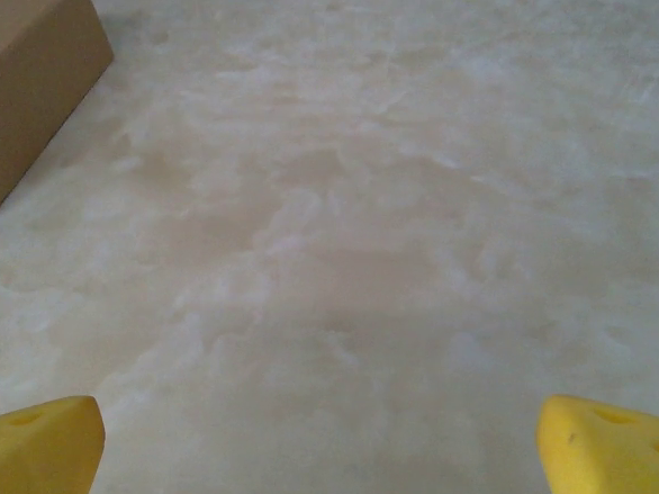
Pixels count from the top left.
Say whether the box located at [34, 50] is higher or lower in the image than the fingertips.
The box located at [34, 50] is higher in the image.
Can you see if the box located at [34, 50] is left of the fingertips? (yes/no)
Yes.
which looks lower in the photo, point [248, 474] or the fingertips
Point [248, 474] is lower in the photo.
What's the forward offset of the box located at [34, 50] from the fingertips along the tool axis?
Around 199 mm forward.
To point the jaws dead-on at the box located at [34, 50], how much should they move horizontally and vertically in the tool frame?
Go 157 mm left and 68 mm up.
